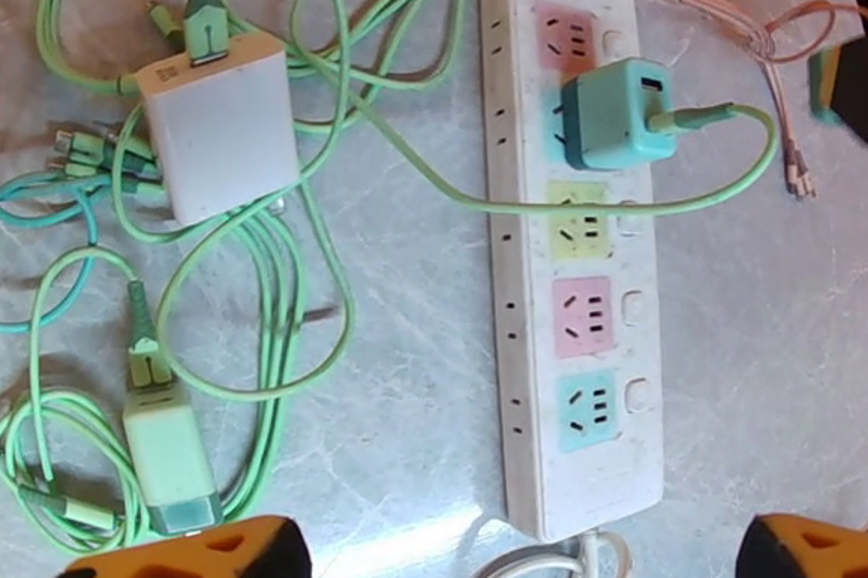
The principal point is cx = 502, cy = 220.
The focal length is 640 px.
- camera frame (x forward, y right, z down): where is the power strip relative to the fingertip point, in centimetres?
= (18.3, 2.5, -2.7)
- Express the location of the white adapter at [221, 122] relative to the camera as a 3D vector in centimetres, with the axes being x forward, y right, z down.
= (18.3, -9.2, -3.4)
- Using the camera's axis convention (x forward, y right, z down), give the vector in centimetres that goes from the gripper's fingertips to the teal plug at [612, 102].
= (15.8, 3.8, -9.9)
